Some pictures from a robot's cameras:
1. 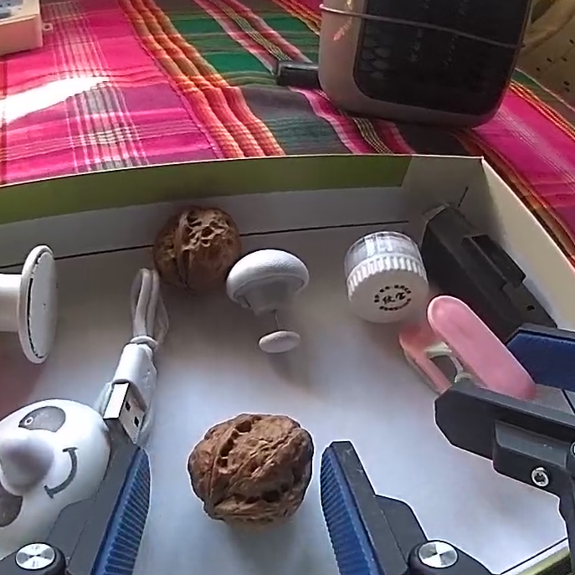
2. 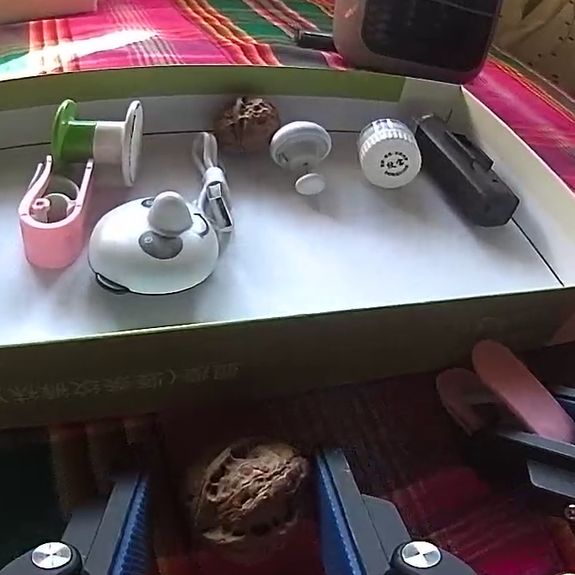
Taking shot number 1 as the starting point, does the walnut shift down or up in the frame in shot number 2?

Up

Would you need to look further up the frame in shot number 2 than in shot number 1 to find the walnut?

Yes

